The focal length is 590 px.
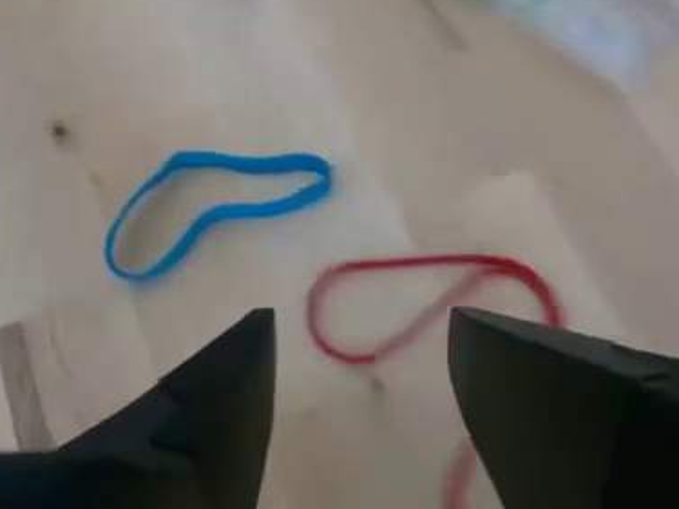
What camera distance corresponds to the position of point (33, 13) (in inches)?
8.20

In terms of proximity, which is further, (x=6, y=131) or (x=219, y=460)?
(x=6, y=131)

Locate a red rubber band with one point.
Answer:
(420, 303)

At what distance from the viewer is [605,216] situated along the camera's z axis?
187 millimetres

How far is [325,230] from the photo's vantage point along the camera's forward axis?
0.608 ft

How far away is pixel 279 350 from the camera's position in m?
0.17

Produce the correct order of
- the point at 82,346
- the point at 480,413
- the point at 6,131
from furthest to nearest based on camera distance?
1. the point at 6,131
2. the point at 82,346
3. the point at 480,413

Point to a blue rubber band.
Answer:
(214,209)

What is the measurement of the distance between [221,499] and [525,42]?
0.619 feet

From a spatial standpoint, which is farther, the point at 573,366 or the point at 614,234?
the point at 614,234

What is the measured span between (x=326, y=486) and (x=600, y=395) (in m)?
0.11

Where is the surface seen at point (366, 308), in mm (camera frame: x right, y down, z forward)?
(8, 16, 179)

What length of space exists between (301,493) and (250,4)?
0.17 metres

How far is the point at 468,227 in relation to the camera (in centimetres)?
18.6

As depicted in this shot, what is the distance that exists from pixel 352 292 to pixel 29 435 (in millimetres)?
103

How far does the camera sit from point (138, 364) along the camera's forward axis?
173 millimetres

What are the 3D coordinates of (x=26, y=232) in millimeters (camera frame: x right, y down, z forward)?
(-102, -7, 184)

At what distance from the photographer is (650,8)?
0.21 metres

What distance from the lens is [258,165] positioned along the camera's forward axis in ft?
0.63
